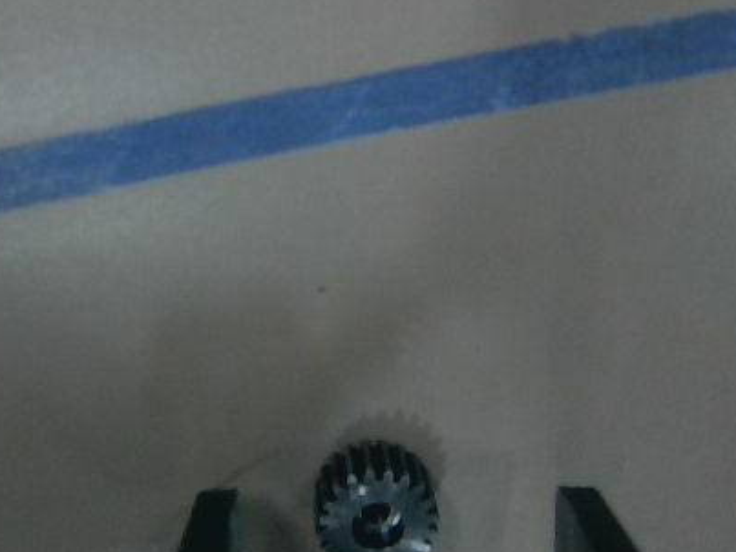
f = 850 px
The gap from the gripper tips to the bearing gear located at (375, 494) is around 1.4 centimetres.
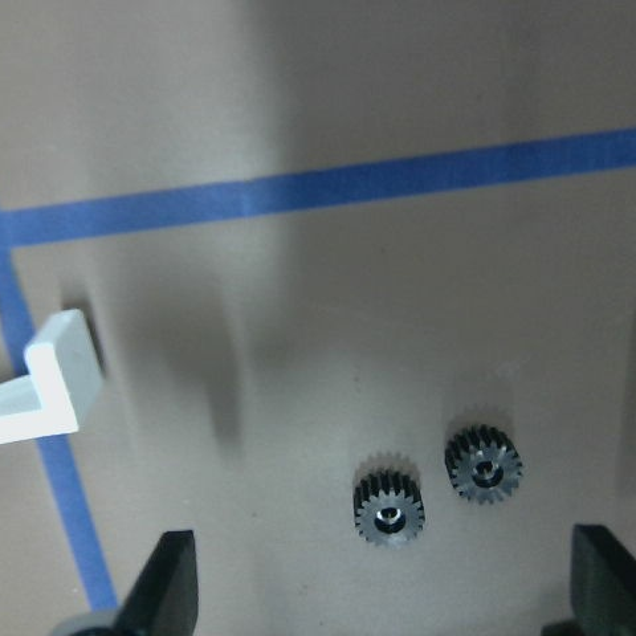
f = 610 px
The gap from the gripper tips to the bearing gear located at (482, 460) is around 4.1 centimetres.
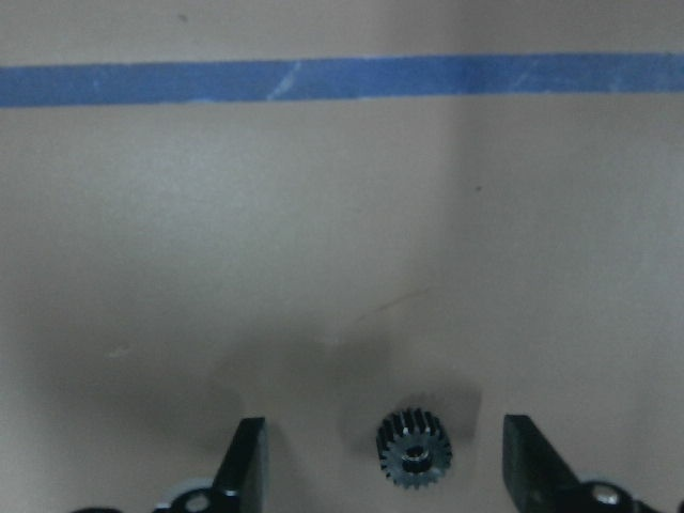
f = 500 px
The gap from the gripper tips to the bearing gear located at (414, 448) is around 1.4 centimetres.
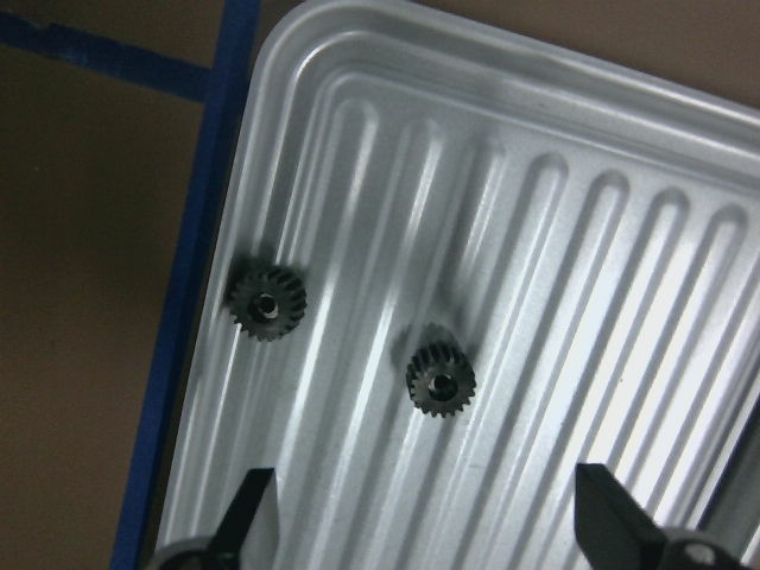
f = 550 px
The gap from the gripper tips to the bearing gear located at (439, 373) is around 3.3 centimetres.
